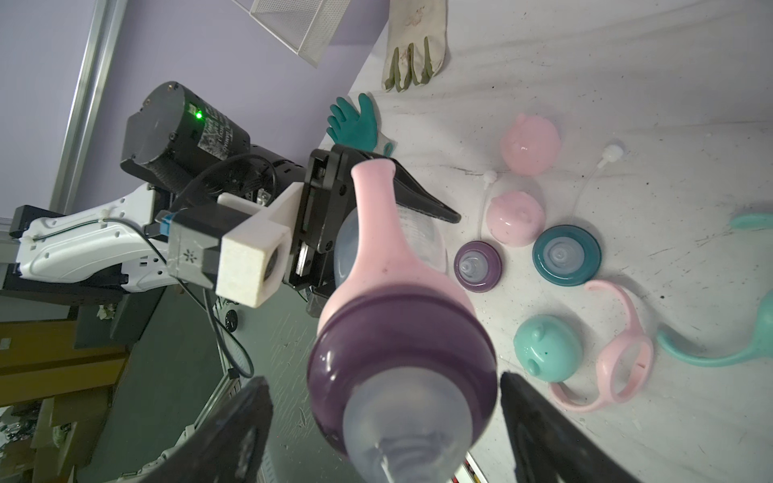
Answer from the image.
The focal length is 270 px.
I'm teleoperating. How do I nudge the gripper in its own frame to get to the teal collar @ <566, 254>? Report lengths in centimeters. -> Right 20.8 cm / down 6.8 cm / forward 20.6 cm
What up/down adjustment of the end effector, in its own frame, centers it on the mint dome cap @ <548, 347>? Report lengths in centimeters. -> Down 13.9 cm
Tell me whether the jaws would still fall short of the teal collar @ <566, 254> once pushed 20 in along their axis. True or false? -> False
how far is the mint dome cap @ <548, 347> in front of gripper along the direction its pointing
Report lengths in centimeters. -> 14.7 cm
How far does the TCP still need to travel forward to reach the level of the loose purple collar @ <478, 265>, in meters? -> 0.253 m
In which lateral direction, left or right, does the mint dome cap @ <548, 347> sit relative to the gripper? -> Right
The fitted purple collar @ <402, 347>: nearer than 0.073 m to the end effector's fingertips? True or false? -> True
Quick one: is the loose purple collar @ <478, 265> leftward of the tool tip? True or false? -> False
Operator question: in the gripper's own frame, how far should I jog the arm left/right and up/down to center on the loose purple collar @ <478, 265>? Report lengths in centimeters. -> Right 12.9 cm / down 11.1 cm
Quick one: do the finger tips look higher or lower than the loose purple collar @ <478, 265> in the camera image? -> Lower
